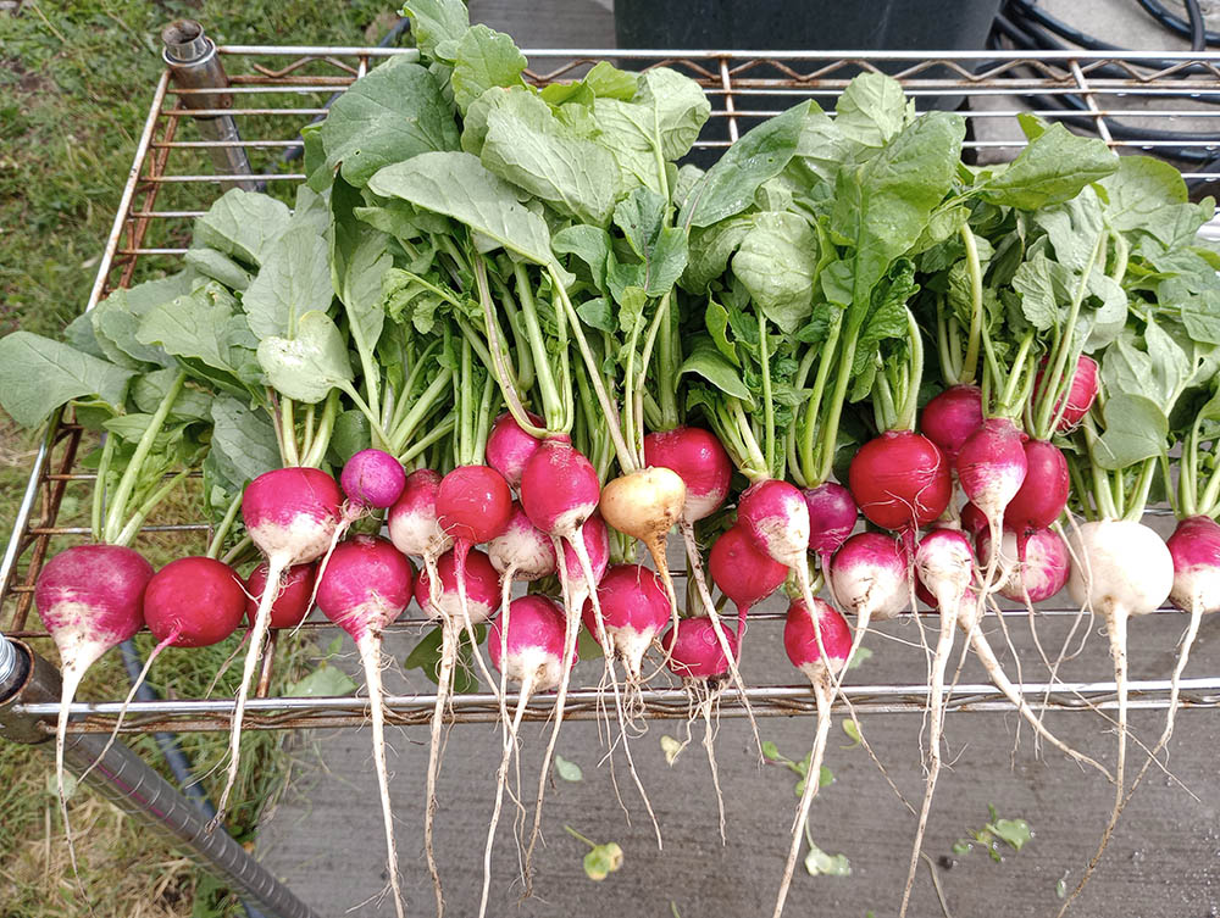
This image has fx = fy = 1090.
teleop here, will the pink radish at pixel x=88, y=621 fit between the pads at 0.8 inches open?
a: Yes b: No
b
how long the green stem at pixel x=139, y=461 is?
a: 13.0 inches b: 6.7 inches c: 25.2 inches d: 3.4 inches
d
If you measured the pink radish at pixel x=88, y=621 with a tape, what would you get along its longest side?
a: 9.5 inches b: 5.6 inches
b
